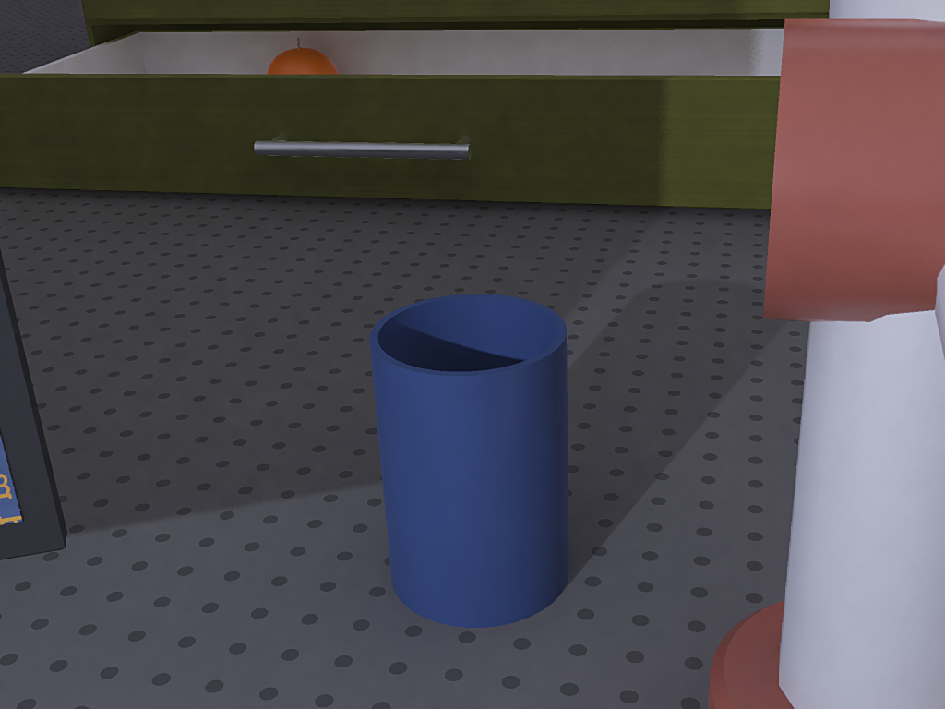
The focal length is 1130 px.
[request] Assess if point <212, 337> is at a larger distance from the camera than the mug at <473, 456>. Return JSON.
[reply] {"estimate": true}
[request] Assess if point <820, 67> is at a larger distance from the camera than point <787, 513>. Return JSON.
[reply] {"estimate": false}
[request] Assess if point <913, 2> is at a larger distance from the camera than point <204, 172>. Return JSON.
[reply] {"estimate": false}
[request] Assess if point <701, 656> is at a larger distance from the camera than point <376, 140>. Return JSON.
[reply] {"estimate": false}
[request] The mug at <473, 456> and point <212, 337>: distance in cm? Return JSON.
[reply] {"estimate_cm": 32.1}
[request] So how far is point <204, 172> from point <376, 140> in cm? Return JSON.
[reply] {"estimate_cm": 14.7}
